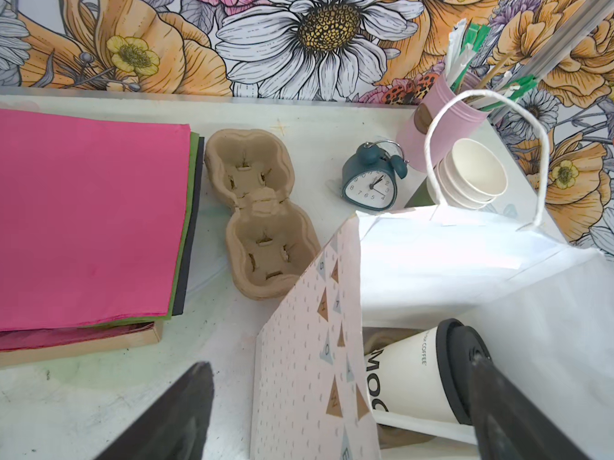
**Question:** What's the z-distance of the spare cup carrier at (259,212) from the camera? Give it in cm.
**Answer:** 38.0 centimetres

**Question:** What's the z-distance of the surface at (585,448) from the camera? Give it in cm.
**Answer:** 20.5 centimetres

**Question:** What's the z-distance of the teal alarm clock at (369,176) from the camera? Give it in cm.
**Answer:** 44.7 centimetres

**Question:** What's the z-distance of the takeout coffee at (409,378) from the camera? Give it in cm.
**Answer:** 28.2 centimetres

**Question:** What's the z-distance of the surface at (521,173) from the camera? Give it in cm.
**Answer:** 68.3 centimetres

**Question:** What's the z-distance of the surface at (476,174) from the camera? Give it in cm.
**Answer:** 37.4 centimetres

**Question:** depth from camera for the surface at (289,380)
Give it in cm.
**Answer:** 21.6 centimetres

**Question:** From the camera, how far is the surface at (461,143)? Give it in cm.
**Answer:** 39.0 centimetres

